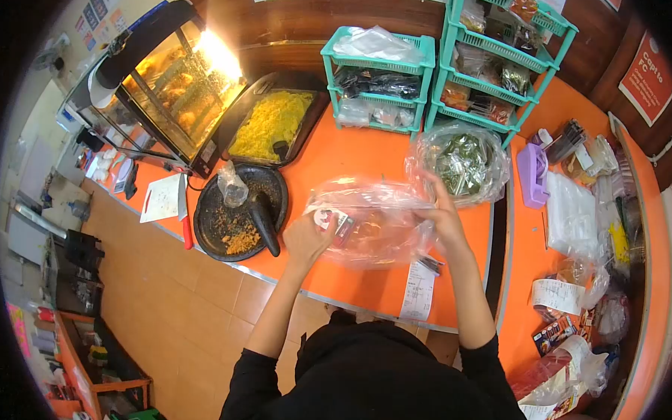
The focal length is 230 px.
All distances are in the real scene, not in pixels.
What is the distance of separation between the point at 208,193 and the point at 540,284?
1.068 meters

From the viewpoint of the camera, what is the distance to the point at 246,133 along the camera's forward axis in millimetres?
795

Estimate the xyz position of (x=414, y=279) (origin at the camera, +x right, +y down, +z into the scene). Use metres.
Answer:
(0.217, 0.190, 0.591)

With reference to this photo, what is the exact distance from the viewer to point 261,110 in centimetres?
82.9

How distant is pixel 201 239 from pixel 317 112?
2.031 feet

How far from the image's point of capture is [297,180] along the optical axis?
0.767 meters

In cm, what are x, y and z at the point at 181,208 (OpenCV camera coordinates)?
(-62.4, -1.1, 78.2)

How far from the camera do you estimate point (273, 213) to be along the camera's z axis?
0.670 m

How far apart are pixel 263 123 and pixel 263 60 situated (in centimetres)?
31.1

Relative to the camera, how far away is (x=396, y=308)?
0.573 m

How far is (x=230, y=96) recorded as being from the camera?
821 mm

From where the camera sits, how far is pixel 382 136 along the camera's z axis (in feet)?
2.606

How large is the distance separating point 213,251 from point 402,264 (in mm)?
563

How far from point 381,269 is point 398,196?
29.2 centimetres

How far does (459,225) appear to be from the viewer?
13.13 inches

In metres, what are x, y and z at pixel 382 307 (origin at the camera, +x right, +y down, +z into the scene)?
(0.126, 0.268, 0.583)

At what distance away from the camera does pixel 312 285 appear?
2.026 ft
